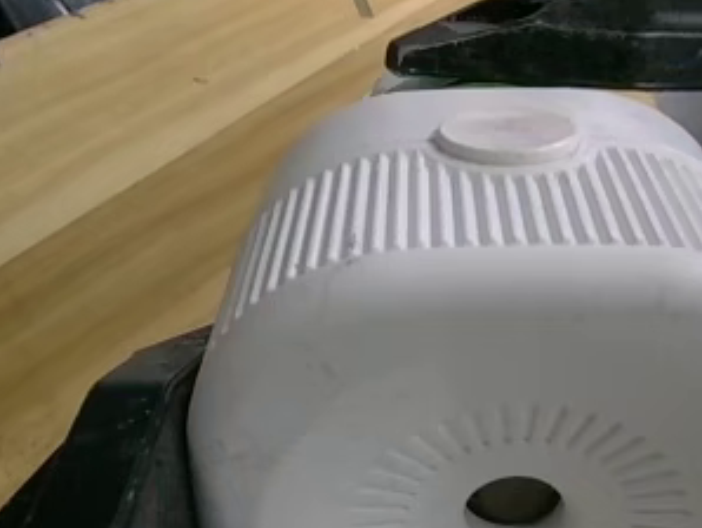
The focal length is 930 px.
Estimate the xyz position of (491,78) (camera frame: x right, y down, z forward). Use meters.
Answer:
(0.016, -0.021, 0.107)

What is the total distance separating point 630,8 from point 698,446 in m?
0.057

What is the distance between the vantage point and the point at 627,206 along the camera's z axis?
7.4cm

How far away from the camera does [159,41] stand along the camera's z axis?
0.312 metres

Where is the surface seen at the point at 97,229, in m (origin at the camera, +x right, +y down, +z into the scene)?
(-0.074, -0.010, 0.277)

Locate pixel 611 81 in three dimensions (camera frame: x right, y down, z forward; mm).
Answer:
(30, -21, 104)

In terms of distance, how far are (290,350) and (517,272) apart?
18 millimetres

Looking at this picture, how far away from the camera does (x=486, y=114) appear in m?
0.088

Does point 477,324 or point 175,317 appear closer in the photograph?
point 477,324

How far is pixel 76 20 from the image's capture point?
0.956 ft

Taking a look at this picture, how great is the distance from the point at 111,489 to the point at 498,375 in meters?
0.030

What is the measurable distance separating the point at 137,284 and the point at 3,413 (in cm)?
5.6

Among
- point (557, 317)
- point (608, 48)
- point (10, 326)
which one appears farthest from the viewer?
point (10, 326)

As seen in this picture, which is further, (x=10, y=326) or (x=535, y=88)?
(x=10, y=326)

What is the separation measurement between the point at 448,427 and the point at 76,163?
0.226 meters

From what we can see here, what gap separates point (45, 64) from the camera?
11.01 inches

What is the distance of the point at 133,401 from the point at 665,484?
4.5 centimetres

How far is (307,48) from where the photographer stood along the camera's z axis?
0.364 m

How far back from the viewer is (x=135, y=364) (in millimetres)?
89

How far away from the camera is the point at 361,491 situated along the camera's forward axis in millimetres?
77

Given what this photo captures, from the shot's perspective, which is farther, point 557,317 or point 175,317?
point 175,317

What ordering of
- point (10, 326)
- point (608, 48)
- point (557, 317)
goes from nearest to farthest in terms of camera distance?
point (557, 317) < point (608, 48) < point (10, 326)

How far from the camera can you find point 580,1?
10.7 cm
